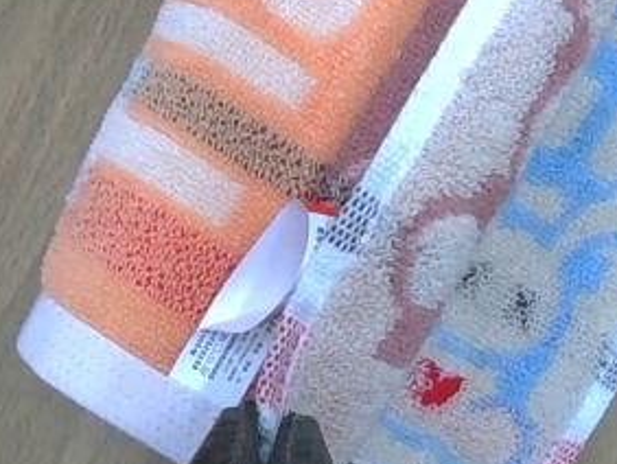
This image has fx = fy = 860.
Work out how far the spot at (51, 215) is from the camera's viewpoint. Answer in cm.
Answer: Approx. 20.9cm
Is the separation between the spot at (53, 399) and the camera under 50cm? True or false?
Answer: True
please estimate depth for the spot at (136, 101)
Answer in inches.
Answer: Approx. 6.9in
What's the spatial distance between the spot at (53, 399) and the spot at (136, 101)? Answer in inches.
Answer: Approx. 3.2in
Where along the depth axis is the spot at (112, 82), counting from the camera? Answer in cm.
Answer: Approx. 20.7cm
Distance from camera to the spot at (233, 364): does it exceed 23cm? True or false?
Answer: False
